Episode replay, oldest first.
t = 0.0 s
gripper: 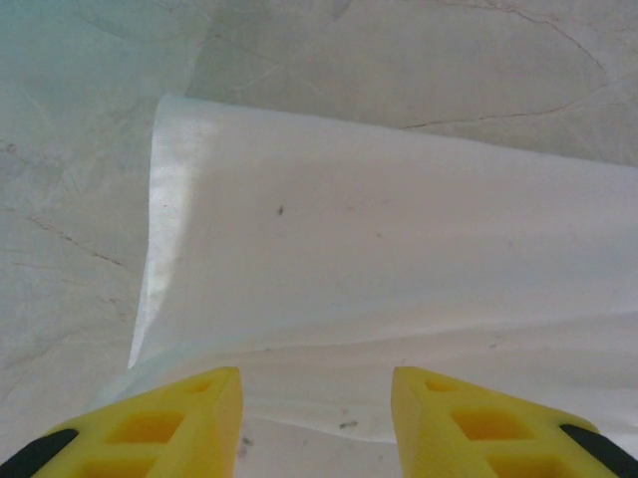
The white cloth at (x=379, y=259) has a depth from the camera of 14.7 centimeters.
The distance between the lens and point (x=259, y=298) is 14.8 centimeters.
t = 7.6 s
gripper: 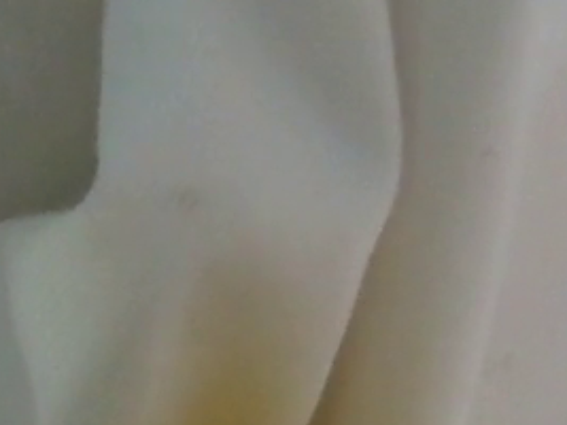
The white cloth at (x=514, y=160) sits 9.4 centimeters from the camera.
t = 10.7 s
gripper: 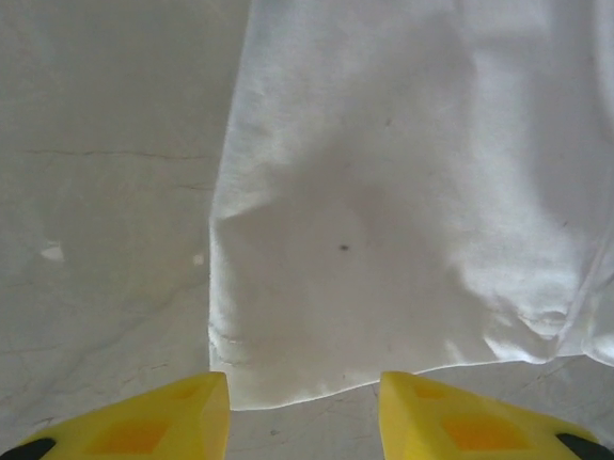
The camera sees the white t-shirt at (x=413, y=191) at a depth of 12.6 centimeters.
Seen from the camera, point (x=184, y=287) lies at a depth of 11.3 centimeters.
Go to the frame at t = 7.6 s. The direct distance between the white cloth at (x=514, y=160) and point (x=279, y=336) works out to 3.3 centimeters.
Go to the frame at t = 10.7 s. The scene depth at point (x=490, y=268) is 14.6 centimeters.
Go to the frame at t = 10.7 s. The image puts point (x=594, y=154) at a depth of 14.6 centimeters.
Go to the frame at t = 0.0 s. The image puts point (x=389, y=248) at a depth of 14.7 centimeters.
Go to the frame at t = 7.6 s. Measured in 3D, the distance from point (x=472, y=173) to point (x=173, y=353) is 3.7 centimeters.
